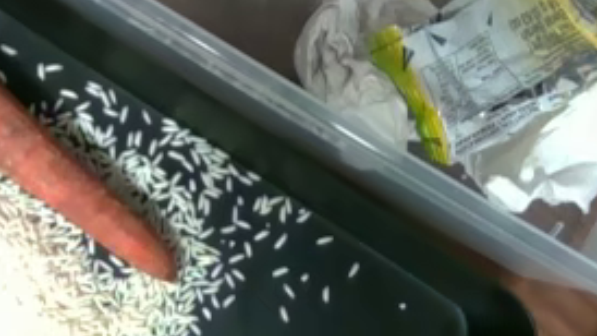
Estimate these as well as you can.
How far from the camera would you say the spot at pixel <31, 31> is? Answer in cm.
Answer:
about 27.9cm
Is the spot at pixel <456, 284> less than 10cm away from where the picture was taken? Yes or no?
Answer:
no
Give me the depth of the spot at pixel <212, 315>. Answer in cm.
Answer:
about 28.4cm
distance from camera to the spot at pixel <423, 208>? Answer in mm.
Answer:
about 290mm
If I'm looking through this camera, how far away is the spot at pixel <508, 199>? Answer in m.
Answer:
about 0.262m
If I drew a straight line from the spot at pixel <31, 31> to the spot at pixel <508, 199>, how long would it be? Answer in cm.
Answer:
about 19.4cm
